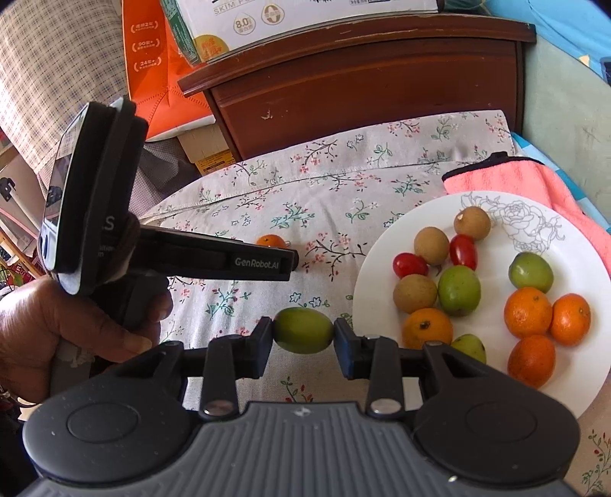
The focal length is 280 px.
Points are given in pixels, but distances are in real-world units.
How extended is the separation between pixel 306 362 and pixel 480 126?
1.181 ft

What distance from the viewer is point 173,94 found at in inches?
16.01

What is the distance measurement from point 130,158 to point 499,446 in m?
0.17

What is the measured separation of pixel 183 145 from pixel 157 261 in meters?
0.48

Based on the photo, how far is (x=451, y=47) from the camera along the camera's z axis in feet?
0.81

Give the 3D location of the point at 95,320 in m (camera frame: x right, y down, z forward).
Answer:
(-0.110, 0.034, 0.120)

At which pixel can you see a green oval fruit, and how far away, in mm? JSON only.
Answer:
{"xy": [303, 335], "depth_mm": 128}

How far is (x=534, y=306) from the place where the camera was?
0.403 ft

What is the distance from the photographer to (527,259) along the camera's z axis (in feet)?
0.47

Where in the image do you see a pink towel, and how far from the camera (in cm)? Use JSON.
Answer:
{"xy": [512, 177], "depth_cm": 20.8}

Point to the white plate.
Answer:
(564,237)

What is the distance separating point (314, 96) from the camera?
0.33 metres

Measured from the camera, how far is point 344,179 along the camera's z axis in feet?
1.08

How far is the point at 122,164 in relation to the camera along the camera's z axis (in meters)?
0.11

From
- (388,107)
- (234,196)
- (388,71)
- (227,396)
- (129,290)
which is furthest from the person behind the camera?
(234,196)

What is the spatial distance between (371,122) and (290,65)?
0.433 feet

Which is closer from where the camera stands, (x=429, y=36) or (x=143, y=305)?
(x=143, y=305)

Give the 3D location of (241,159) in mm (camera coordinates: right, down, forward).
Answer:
(-91, -149, 411)

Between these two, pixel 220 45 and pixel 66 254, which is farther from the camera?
pixel 220 45

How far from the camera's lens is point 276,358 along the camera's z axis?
19.7 centimetres
